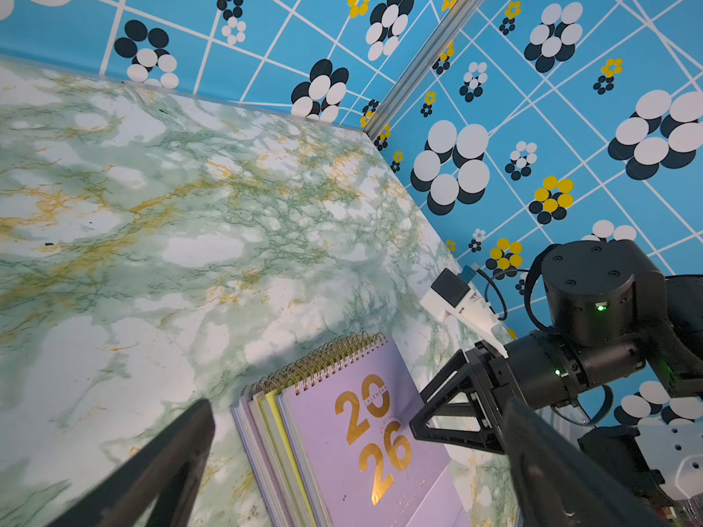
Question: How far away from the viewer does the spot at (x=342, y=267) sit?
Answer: 0.456 m

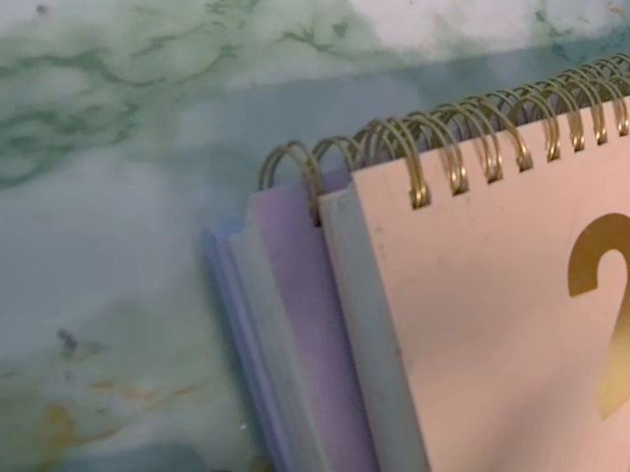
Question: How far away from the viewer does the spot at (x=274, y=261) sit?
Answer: 0.107 m

